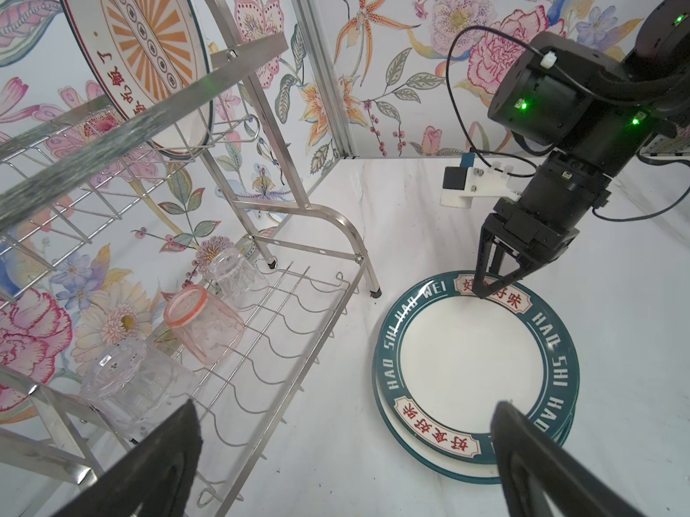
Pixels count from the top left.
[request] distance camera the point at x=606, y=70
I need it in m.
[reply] 0.221 m.
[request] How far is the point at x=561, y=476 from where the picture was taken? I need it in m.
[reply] 0.067 m.
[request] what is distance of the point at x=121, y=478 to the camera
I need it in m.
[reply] 0.067 m.
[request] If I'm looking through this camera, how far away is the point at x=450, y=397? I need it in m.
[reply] 0.324 m.
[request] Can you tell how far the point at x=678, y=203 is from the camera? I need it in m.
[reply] 0.409 m.
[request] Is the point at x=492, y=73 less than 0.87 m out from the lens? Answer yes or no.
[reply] Yes.
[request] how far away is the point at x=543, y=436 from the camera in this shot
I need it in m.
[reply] 0.077 m.
